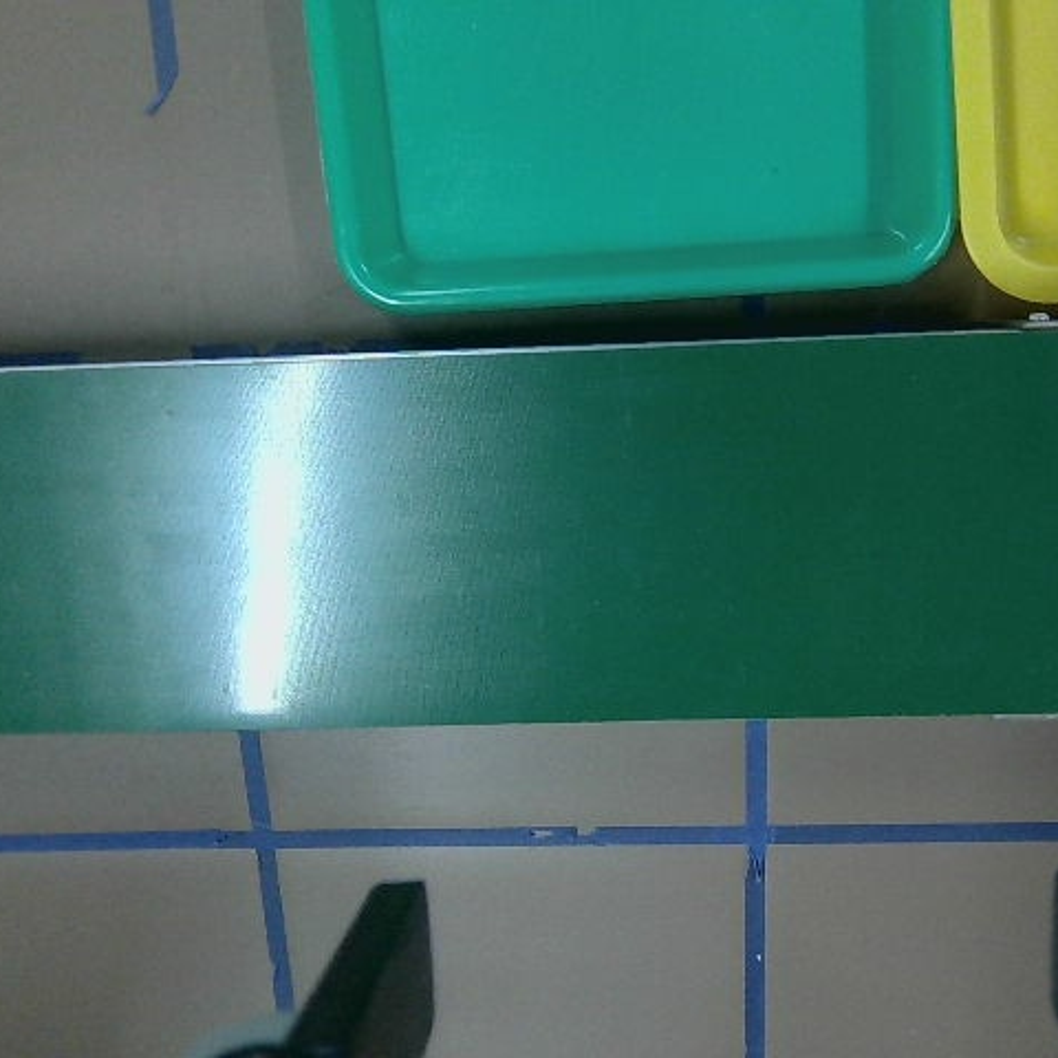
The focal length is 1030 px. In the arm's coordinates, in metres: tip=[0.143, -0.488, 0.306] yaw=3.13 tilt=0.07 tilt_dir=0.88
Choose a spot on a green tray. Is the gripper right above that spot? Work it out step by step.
Green tray: at (558, 153)
Going straight down, the gripper lands at: (718, 574)
Offset right in the image ≈ -0.065 m
Offset up in the image ≈ 0.168 m
Image right, in the arm's axes = (cos(yaw), sin(yaw)) = (cos(3.13), sin(3.13)) = (-1.000, 0.012)
Image up, in the arm's axes = (-sin(yaw), cos(yaw)) = (-0.012, -1.000)
Move = offset right * image right + offset up * image up = -0.065 * (-1.000, 0.012) + 0.168 * (-0.012, -1.000) = (0.063, -0.169) m
Target = tip + move = (0.143, -0.488) + (0.063, -0.169) = (0.206, -0.657) m
Length of the move = sqrt(0.063^2 + (-0.169)^2) = 0.180 m
Lined up (within 0.02 m)? 0.180 >= 0.02, so no
